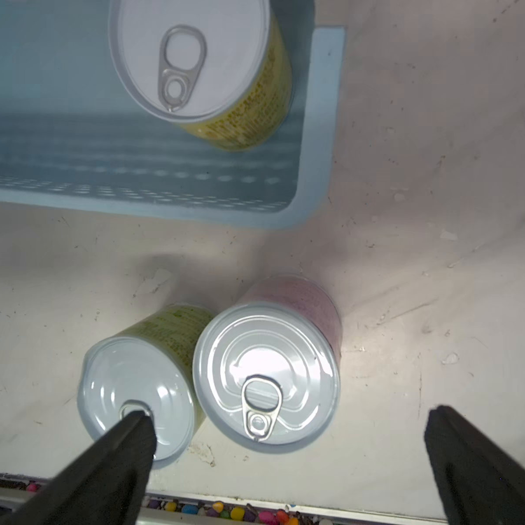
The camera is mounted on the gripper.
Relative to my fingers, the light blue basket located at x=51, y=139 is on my left.
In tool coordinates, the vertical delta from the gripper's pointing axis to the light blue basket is 6.3 cm up.
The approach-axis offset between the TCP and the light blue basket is 16.9 cm.
